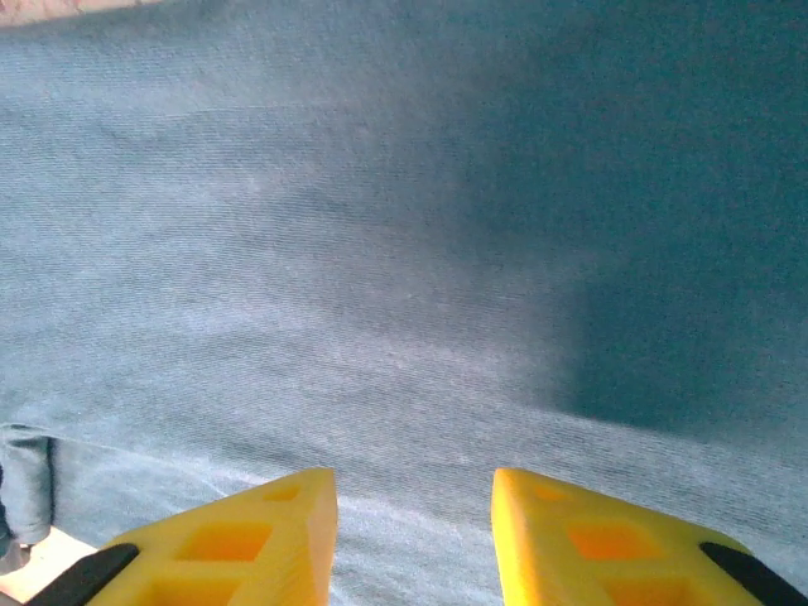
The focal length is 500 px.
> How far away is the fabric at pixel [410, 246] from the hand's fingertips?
Approximately 4.8 cm.
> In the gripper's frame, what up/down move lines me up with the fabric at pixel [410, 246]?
3.8 cm up.
